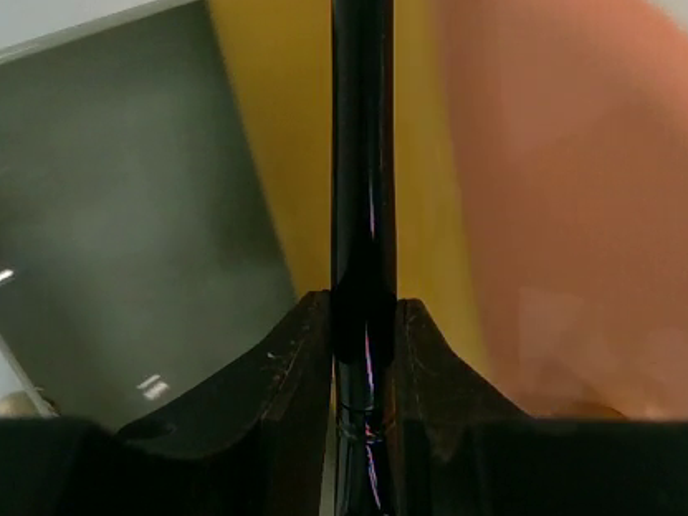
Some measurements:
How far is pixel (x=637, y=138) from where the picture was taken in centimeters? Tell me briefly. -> 10.2 centimetres, roughly.
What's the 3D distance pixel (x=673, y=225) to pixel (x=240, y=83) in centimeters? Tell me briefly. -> Estimated: 12.1 centimetres.
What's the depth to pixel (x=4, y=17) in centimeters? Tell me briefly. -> About 23.0 centimetres.
